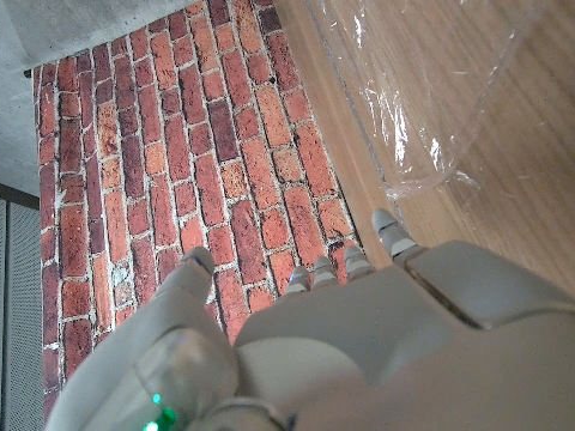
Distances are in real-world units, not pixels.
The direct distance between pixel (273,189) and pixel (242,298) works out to 24.7 cm.
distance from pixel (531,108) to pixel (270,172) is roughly 56.2 cm
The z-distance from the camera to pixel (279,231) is 62.2 cm.
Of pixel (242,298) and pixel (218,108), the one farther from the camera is pixel (218,108).
